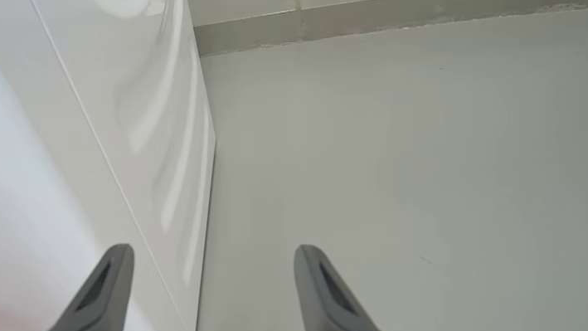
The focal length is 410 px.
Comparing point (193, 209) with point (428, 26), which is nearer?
point (193, 209)

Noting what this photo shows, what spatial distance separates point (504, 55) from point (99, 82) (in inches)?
36.57

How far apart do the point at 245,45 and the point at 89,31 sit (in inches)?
33.43

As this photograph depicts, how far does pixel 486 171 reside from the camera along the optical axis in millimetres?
715

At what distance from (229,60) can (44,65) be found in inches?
35.89

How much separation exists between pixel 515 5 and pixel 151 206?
1041 mm

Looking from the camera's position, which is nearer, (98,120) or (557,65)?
(98,120)

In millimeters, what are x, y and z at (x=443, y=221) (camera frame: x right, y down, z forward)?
(208, 84, 636)

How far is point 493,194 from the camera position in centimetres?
67.4

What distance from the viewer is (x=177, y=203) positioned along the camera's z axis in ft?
1.509

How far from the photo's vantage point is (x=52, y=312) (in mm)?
292

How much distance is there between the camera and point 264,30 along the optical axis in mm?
1073

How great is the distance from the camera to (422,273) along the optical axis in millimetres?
566

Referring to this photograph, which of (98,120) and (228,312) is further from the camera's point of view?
(228,312)

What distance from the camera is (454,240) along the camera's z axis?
60.8cm

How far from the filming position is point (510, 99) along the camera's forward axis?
2.833 ft

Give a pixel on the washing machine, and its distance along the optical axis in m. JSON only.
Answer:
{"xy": [2, 142], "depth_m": 0.186}

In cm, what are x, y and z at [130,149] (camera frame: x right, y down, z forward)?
(-13.3, -1.5, 31.9)
